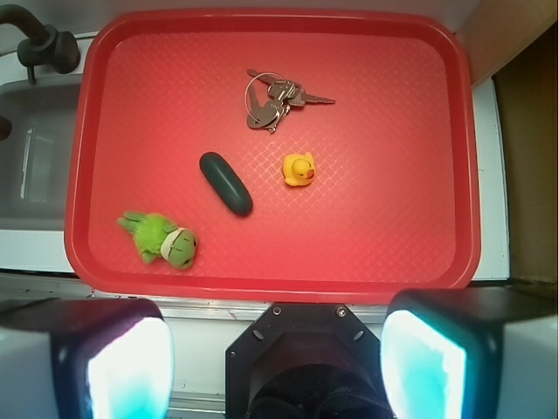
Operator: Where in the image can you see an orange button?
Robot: Not in this picture.
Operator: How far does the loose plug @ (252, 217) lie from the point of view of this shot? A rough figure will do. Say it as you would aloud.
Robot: Not in the image.
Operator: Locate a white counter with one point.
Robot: (489, 175)
